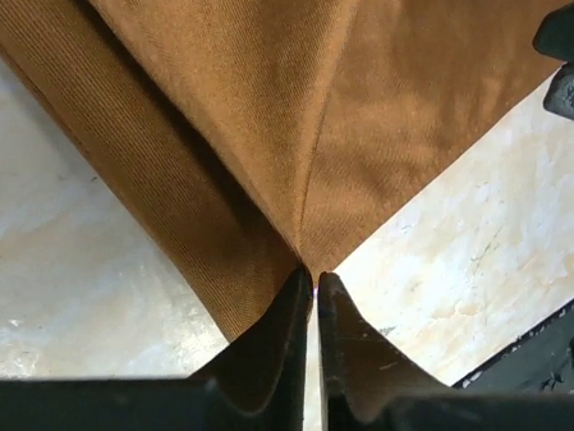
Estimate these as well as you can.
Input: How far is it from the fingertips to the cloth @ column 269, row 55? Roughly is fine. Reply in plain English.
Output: Distance from the fingertips to the cloth: 6 centimeters.
